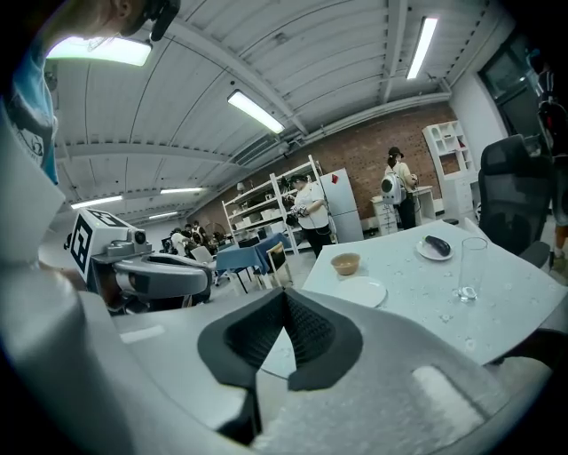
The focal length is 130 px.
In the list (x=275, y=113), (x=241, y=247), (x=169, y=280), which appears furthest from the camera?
(x=275, y=113)

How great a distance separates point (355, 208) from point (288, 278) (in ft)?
5.76

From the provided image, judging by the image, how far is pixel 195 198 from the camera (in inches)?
207.29

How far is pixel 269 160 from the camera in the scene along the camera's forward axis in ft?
11.63

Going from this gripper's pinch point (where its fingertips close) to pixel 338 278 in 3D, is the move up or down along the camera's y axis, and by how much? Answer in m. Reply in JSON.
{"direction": "down", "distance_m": 0.155}

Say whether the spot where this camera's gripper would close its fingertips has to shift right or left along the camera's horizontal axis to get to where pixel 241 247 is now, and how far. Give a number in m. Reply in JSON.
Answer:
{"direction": "left", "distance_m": 0.496}

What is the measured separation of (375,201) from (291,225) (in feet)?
6.03

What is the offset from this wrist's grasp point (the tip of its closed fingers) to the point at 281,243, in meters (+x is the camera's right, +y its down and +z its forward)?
(-0.014, 0.231, 1.623)

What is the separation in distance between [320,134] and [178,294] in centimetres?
339.6

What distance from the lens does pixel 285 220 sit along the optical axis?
121.47 inches

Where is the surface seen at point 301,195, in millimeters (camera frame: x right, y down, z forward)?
(252, -381, 1855)

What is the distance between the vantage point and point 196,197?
5.24 metres

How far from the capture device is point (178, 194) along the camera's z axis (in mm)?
4065

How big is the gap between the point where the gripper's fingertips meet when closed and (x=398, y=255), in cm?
55.7

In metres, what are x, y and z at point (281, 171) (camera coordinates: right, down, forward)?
(-0.045, -1.406, 3.561)

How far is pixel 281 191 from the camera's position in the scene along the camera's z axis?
3.37 meters

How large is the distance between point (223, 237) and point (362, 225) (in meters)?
4.32

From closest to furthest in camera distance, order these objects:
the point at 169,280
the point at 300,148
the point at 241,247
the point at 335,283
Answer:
the point at 169,280 → the point at 335,283 → the point at 241,247 → the point at 300,148

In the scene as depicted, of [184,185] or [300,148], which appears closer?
[300,148]

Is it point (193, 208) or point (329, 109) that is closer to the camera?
point (329, 109)

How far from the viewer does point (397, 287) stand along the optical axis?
287mm

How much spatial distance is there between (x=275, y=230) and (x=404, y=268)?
292.3 cm

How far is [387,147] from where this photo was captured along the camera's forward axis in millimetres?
2282

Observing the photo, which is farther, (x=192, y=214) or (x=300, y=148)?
(x=192, y=214)

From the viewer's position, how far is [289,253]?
3286 mm

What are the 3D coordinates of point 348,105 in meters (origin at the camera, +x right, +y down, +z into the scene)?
(1.398, -2.514, 2.176)

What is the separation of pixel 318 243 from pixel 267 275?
35.02 inches
